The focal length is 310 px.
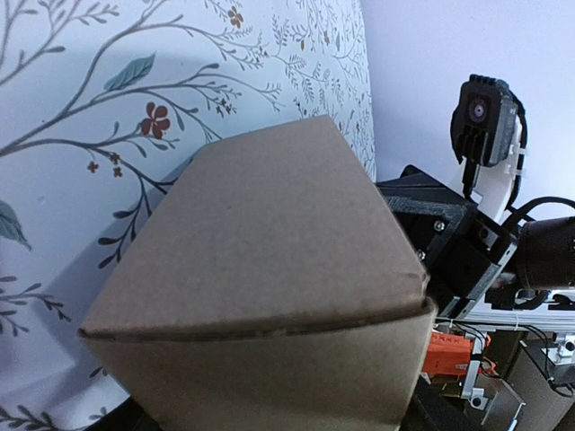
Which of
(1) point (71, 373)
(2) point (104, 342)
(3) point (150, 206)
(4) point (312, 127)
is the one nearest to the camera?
(2) point (104, 342)

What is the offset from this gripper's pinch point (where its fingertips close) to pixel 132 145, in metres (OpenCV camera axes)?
(-0.057, -0.077, 0.010)

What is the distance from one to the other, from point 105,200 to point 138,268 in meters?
0.045

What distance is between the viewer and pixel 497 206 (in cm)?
17.3

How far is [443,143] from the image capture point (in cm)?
55.6

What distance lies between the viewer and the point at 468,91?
158 millimetres

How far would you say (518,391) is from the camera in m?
0.487

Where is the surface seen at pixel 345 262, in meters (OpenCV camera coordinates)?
(0.011, 0.009, 0.053)

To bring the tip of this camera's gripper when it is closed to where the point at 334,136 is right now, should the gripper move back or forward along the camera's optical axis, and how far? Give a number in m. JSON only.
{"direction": "forward", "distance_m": 0.023}

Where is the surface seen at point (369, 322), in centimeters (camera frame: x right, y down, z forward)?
(1.3, 1.7, 4.4)

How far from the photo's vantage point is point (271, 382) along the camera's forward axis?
51mm

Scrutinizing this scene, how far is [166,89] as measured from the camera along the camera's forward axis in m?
0.114

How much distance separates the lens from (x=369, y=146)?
20.46 inches

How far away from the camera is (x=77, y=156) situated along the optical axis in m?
0.082

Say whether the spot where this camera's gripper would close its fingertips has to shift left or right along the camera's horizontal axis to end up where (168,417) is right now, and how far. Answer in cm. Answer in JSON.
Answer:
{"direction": "left", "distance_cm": 2.8}

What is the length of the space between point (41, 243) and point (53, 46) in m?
0.061

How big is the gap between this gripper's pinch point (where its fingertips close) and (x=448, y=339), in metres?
0.934

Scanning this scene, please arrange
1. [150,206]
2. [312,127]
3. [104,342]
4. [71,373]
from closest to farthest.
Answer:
[104,342], [71,373], [150,206], [312,127]

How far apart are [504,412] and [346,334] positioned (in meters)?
0.790

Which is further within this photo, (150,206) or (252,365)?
(150,206)

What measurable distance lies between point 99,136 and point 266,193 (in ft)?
0.202

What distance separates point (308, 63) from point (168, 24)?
16.7cm

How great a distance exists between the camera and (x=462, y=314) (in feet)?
0.540

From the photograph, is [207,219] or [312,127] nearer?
[207,219]

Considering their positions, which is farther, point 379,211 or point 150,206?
point 150,206

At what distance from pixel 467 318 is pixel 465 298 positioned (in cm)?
64.3

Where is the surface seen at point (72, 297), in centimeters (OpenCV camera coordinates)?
(-6.9, 2.8, 8.1)
